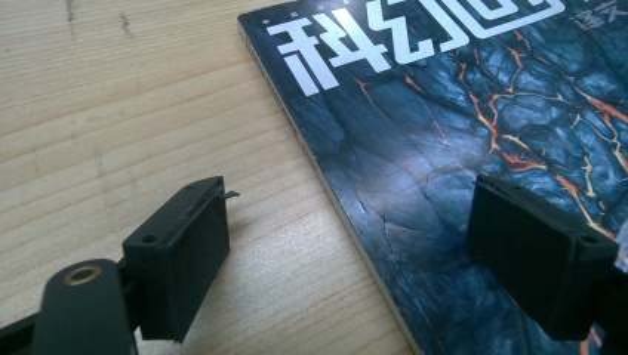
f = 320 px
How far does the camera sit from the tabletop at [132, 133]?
~11.9 centimetres
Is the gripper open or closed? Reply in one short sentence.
The gripper is open.
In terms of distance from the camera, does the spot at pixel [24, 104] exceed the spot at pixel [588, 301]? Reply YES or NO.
YES
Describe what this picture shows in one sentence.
Two black gripper fingers are held over a light wooden surface and a dark blue magazine with white Chinese lettering and glowing orange cracks on its cover.
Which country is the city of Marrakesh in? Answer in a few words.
Morocco, in North Africa
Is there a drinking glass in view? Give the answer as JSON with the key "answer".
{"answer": "no"}
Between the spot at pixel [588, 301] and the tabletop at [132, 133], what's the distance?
~13.9 centimetres
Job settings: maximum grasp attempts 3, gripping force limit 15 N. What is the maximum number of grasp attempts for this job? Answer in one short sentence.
The maximum is 3 grasp attempts.
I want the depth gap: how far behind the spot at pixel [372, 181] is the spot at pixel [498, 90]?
~2.2 centimetres
